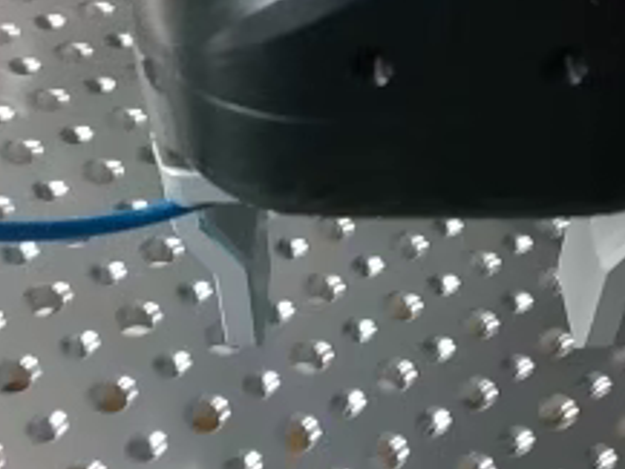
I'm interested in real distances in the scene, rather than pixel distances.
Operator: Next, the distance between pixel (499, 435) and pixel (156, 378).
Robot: 7.8 cm or so.
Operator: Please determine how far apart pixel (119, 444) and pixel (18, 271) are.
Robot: Around 4.8 cm.
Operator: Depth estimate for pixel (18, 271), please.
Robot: I'd estimate 20.0 cm.
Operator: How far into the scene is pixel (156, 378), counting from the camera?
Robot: Depth: 19.0 cm.
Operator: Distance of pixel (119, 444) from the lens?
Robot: About 17.9 cm from the camera.
